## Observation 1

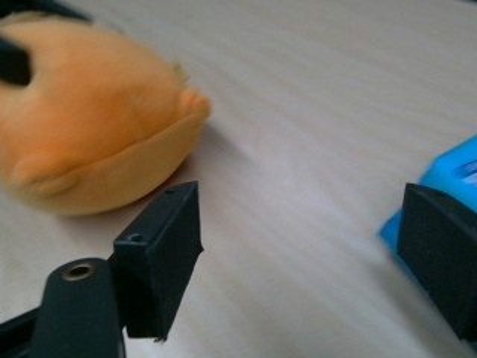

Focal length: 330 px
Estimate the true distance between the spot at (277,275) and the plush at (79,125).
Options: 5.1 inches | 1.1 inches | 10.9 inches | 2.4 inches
5.1 inches
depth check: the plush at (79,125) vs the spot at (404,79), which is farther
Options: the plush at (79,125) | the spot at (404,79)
the spot at (404,79)
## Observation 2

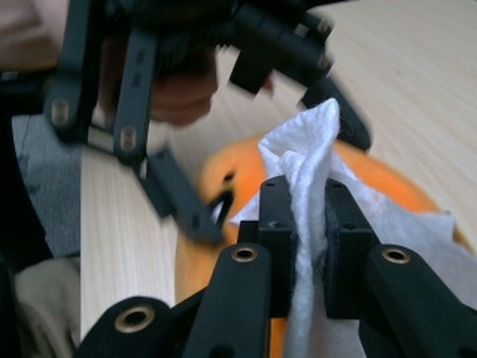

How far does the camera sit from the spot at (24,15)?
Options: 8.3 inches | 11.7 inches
8.3 inches
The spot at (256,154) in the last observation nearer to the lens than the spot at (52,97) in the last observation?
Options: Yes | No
No
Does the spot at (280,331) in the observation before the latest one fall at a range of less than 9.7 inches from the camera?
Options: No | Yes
Yes
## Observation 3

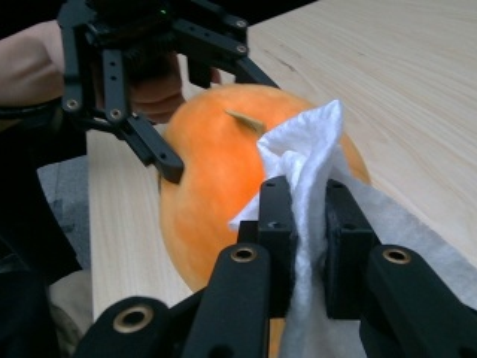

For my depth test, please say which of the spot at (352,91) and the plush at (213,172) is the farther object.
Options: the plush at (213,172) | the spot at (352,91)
the spot at (352,91)
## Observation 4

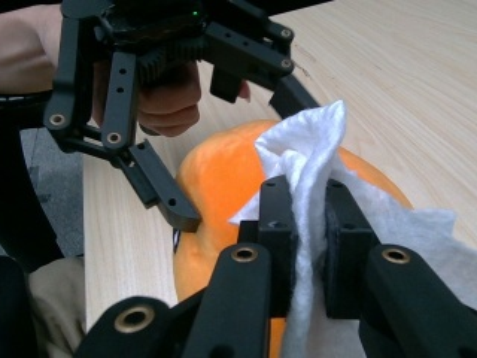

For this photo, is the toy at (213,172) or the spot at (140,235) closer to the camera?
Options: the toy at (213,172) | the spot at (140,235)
the toy at (213,172)
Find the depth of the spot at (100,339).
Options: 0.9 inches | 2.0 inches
2.0 inches
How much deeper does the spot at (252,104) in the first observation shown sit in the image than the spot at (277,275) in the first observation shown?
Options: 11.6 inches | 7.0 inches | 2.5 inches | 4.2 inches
4.2 inches
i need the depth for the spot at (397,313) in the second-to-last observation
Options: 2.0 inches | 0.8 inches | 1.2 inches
2.0 inches
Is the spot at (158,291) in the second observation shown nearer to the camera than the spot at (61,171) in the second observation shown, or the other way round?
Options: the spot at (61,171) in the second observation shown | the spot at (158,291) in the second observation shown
the spot at (158,291) in the second observation shown
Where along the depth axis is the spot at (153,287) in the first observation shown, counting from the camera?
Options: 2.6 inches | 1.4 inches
2.6 inches
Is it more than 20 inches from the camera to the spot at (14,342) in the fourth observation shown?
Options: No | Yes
No
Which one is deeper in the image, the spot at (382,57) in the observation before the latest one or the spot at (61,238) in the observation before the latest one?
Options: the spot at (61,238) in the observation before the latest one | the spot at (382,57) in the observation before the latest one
the spot at (61,238) in the observation before the latest one
